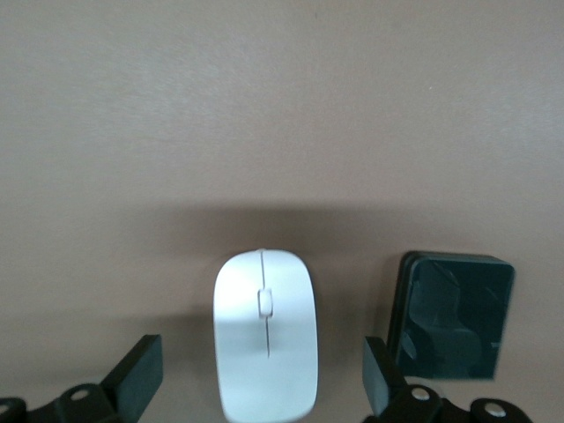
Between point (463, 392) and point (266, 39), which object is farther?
point (463, 392)

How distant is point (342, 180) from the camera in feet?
0.67

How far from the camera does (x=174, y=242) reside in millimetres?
197

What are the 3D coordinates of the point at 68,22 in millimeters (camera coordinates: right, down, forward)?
(-109, -97, 171)

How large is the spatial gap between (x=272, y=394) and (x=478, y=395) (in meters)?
0.16

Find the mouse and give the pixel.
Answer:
(264, 333)

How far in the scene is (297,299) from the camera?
0.621 feet

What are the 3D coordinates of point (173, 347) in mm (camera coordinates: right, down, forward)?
(-68, 80, 207)

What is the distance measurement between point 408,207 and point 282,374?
0.12m

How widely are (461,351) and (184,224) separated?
19.0 centimetres

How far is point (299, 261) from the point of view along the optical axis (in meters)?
0.20

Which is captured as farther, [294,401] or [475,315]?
[475,315]

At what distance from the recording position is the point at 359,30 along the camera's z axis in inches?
7.56

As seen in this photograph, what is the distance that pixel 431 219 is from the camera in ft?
0.71

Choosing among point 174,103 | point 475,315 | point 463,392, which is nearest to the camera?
point 174,103

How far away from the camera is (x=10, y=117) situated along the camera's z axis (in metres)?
0.17

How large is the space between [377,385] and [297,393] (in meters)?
0.09

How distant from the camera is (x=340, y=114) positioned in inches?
7.81
